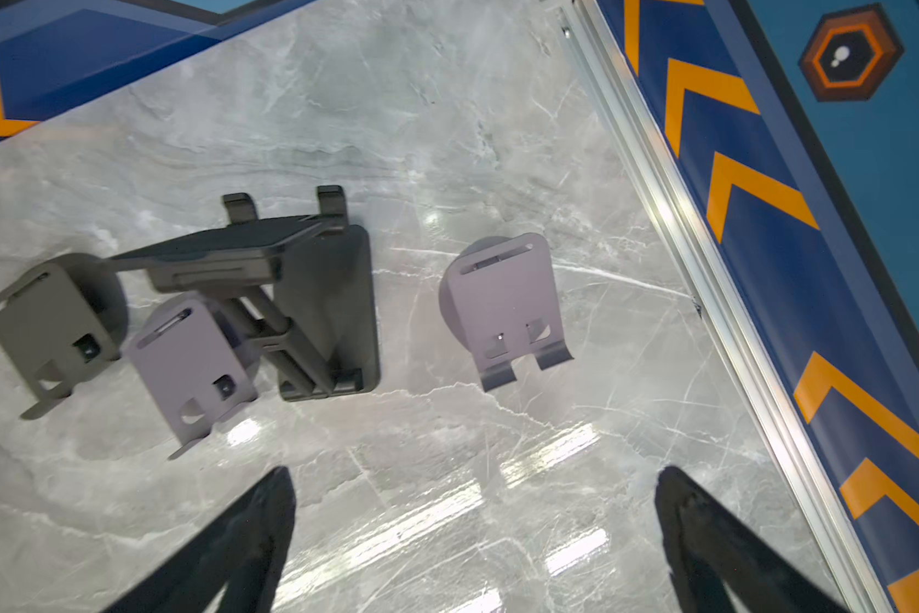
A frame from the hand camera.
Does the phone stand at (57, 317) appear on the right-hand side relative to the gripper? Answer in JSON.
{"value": false}
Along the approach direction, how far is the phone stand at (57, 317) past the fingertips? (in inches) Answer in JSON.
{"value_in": 5.9}
